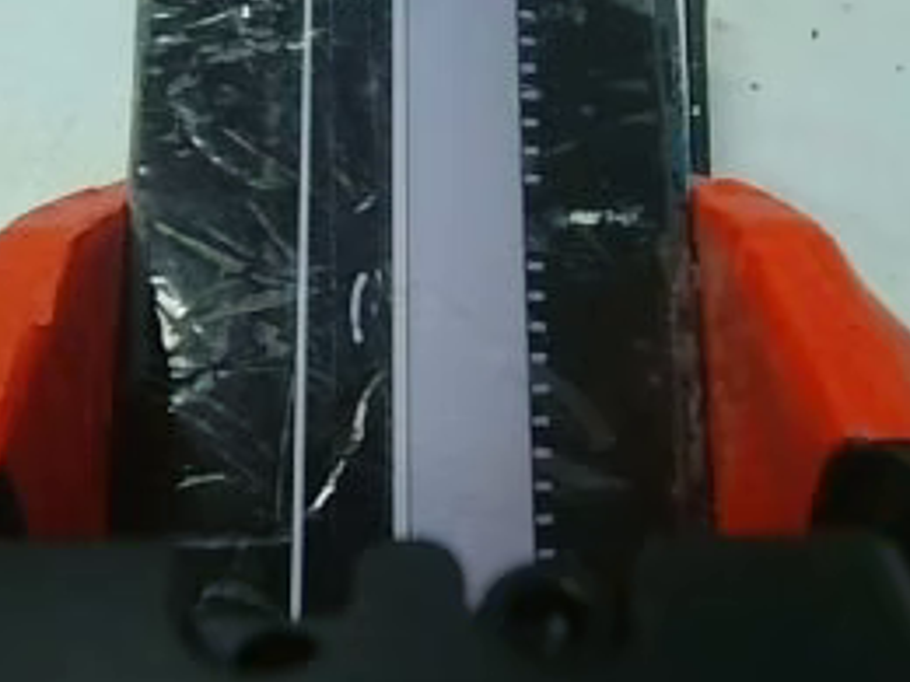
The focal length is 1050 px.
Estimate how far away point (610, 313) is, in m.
0.109
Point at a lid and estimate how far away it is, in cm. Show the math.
Location: (407, 96)
Opposite edges: (131, 201), (684, 201)
Apparent span = 684 - 131 = 553 px
Actual span ≈ 5.9 cm
Distance from the camera = focal length · actual span / apparent span = 1050 · 5.9 / 553 = 11.2 cm
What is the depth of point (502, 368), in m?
0.106
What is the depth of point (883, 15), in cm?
22.2
